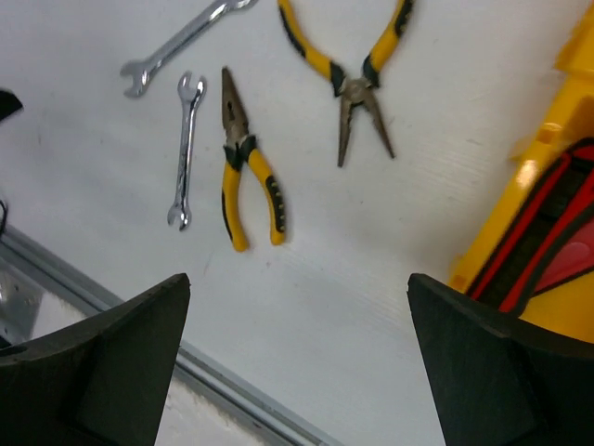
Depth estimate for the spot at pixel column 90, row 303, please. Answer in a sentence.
I'd say 40.5 centimetres.
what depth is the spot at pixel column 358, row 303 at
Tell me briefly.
Maybe 30.1 centimetres.
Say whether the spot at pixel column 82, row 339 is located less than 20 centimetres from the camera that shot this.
yep
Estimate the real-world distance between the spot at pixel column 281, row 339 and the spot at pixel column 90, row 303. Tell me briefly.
roughly 23.2 centimetres
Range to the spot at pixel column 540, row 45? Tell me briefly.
Around 24.7 centimetres.
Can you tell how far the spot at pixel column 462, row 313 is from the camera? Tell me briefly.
About 9.9 centimetres from the camera.
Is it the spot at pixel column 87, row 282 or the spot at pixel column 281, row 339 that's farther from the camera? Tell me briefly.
the spot at pixel column 87, row 282
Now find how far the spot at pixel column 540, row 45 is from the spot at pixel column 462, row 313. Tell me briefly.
About 24.1 centimetres apart.
